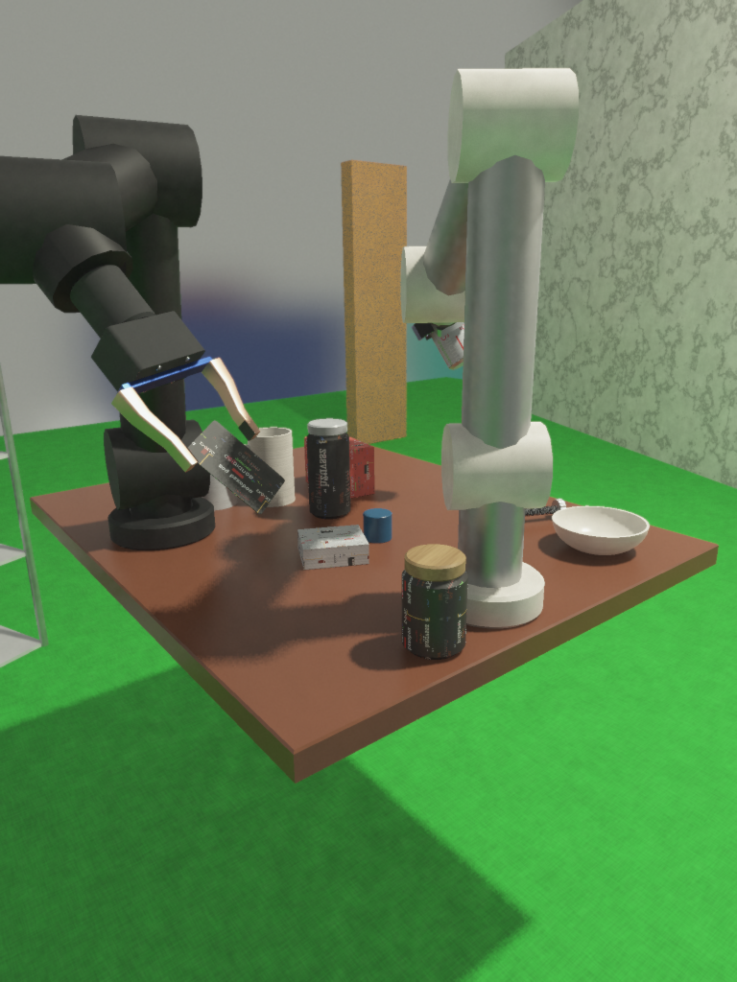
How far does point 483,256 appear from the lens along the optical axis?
601 mm

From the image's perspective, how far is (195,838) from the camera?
123.7cm

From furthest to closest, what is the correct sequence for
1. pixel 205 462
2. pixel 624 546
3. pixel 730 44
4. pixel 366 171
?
pixel 366 171
pixel 730 44
pixel 624 546
pixel 205 462

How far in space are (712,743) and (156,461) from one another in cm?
130.8

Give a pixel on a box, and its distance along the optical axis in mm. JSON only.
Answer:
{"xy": [332, 547], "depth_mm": 821}

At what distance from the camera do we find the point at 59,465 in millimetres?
3785

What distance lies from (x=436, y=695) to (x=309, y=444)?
18.56 inches

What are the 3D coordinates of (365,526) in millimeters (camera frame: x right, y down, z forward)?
(-4, 46, 905)

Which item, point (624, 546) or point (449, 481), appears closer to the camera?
point (449, 481)

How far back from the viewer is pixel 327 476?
97.1 centimetres

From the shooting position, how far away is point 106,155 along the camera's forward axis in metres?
0.67

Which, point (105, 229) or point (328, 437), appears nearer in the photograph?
point (105, 229)

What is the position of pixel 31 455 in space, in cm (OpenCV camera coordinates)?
(-198.1, -20.6, 400.5)

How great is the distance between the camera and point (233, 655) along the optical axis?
638mm

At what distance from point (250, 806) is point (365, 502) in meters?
0.67

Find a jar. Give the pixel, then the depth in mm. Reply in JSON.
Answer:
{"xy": [328, 468], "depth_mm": 968}

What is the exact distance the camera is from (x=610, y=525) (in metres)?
0.91

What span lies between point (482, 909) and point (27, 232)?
1.13 meters

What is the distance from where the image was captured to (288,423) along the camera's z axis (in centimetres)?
481.1
